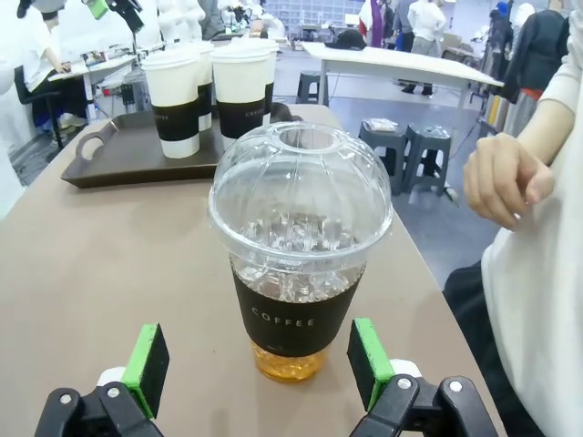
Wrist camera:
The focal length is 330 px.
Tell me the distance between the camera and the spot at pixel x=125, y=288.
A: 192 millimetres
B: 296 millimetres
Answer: B
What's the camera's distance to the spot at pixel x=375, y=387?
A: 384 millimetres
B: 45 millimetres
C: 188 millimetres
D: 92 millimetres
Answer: D
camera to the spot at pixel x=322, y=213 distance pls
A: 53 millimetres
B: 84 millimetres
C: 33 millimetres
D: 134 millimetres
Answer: D
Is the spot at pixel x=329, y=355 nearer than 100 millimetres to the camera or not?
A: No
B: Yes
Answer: A
